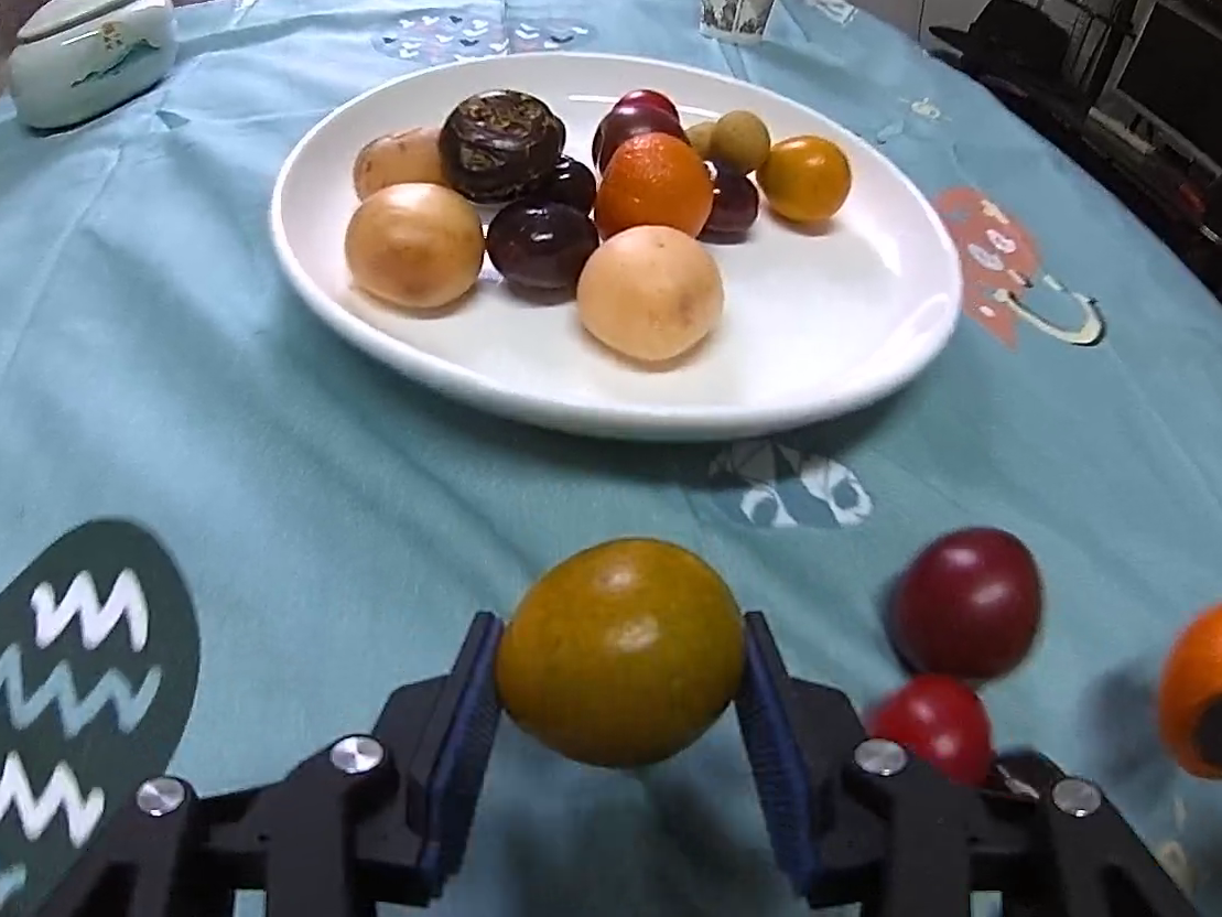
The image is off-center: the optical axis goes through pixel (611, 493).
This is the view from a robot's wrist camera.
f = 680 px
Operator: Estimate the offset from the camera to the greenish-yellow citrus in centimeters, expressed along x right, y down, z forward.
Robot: (0.1, 3.0, 9.5)
